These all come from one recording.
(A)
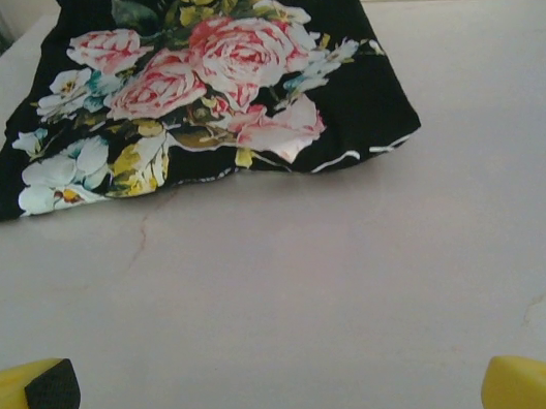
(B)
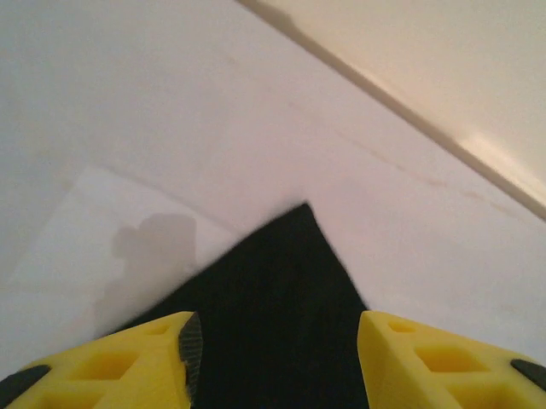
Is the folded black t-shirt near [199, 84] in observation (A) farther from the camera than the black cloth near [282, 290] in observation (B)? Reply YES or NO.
YES
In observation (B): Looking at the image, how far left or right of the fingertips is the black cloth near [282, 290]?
0.2 centimeters to the right
